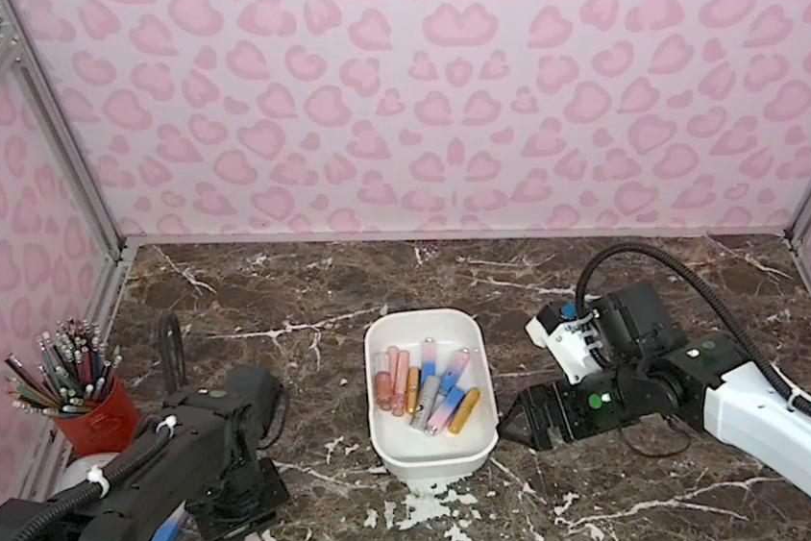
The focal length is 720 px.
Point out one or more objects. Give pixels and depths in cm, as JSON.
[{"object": "bundle of coloured pencils", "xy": [75, 368], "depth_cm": 88.6}]
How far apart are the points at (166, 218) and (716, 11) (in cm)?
92.1
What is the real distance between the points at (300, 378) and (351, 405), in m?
0.090
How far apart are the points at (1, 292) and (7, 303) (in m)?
0.031
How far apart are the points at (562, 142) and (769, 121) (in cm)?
31.7
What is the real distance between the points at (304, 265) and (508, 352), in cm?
37.8
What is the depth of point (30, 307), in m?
1.052
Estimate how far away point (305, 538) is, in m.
0.908
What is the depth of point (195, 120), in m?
1.095
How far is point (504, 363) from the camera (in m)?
1.073
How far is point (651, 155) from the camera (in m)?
1.160
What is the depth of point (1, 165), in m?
0.983
